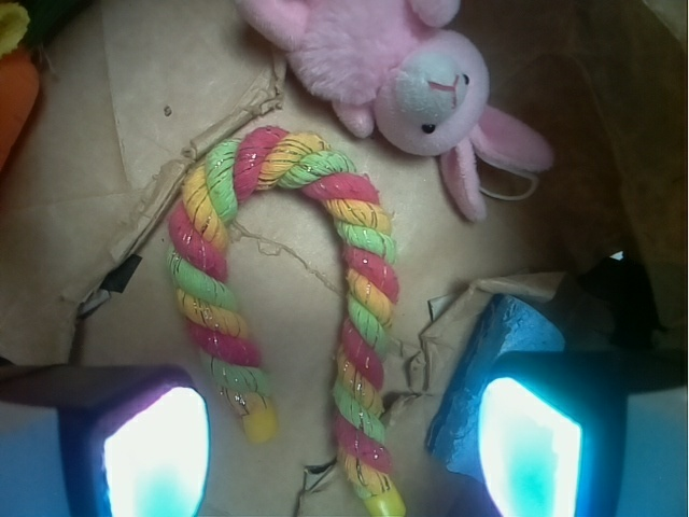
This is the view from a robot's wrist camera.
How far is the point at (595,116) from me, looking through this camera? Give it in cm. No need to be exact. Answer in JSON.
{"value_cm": 10}
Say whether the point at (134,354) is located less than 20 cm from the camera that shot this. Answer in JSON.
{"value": true}
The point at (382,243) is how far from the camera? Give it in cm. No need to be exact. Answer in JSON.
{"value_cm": 12}
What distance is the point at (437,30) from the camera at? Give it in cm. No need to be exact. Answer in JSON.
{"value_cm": 10}
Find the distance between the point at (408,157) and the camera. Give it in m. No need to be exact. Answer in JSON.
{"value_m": 0.13}
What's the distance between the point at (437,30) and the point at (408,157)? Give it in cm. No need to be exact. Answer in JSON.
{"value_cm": 4}
